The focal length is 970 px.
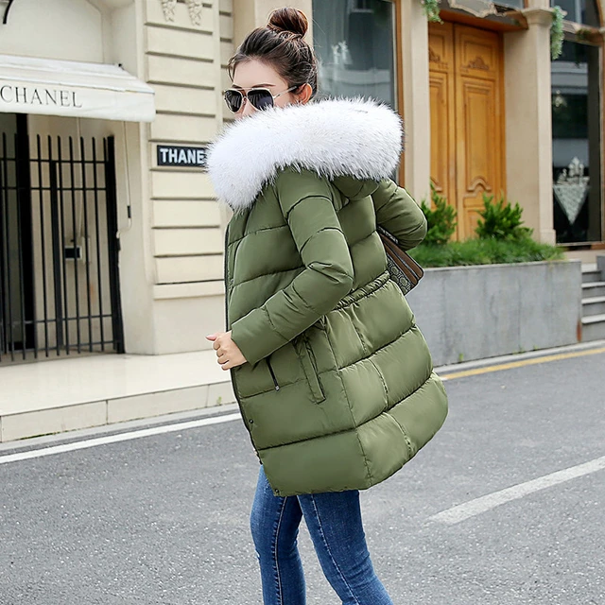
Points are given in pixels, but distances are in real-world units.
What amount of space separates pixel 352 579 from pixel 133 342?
317 inches

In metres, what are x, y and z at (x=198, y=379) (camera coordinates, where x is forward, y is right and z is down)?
(7.97, -0.85, 0.63)

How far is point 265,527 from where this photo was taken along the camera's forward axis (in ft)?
8.54

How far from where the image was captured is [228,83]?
10.9 m

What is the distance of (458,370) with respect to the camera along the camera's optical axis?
9359 millimetres

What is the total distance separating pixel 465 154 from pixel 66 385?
890cm

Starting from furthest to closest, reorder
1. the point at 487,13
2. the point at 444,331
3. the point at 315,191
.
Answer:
the point at 487,13, the point at 444,331, the point at 315,191

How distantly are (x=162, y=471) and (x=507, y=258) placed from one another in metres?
6.28

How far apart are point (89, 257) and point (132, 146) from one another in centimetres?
141

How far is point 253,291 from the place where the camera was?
238cm

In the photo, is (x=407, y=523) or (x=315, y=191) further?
(x=407, y=523)

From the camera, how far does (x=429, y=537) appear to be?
4258 millimetres

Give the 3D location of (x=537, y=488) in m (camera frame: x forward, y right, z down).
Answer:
(5.00, 1.21, 0.96)

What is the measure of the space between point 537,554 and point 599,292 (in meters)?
9.48

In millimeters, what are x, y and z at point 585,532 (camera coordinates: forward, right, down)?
(4262, 1244, 1012)

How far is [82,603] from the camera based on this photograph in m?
3.56

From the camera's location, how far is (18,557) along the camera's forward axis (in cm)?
409

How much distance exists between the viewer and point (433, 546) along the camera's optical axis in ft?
13.6

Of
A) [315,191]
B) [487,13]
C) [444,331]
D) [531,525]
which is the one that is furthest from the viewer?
[487,13]

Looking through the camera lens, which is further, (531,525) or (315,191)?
(531,525)

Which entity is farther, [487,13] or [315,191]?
[487,13]

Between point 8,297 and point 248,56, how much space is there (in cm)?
780

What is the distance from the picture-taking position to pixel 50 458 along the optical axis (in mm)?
5898
